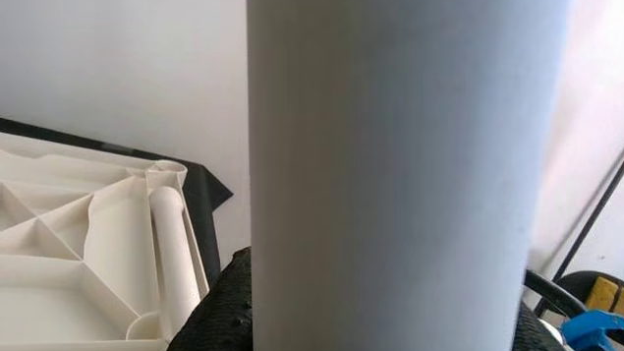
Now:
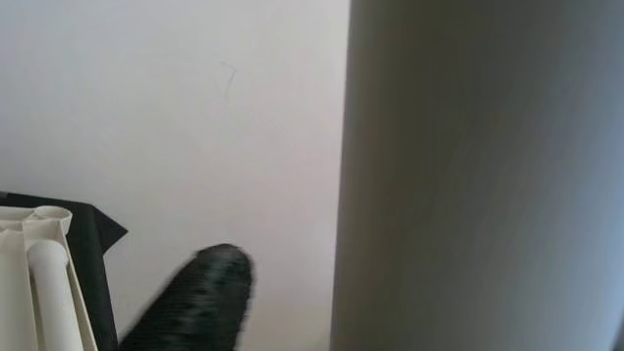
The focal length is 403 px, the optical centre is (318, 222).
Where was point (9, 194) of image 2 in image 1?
[134, 150]
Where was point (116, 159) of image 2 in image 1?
[228, 121]
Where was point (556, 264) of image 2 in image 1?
out of view
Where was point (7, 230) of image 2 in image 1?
[133, 176]
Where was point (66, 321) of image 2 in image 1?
[181, 259]
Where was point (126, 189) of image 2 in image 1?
[235, 151]
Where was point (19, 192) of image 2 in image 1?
[143, 148]
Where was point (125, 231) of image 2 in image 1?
[231, 194]
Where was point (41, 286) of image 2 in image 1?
[160, 226]
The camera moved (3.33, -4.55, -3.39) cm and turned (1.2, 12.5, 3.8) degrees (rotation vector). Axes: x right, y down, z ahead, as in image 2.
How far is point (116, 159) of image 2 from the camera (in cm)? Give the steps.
Match in image 1: (228, 121)
Lens distortion: small
Without the rotation = (228, 121) rotated by (-1.2, -12.5, -3.8) degrees = (123, 132)
Shift in y = 132 − 159 = -27 px
Pixels from centre = 132 − 222 = -90 px
Depth = (focal length × move down − pixels from centre × move ahead) ÷ shift = (403 × (-4.55) − (-90) × (-3.39)) ÷ (-27) = (-1833.65 − 305.1) ÷ (-27) = -2138.75 ÷ (-27) = 79.2 cm
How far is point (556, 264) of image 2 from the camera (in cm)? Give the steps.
Match in image 1: out of view, so can't triangulate
Estimated depth ≈ 4.0 cm
